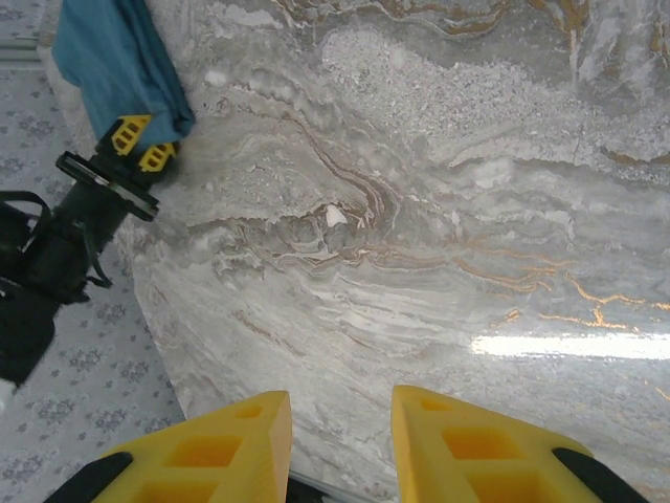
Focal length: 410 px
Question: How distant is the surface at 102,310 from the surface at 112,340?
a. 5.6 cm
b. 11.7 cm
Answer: a.

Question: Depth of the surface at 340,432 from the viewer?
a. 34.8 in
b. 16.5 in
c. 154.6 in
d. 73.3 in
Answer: b.

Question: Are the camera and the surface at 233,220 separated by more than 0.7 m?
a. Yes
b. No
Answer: b.

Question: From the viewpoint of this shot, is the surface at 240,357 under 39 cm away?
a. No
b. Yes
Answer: a.

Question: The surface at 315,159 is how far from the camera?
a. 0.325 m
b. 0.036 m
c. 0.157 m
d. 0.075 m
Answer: a.

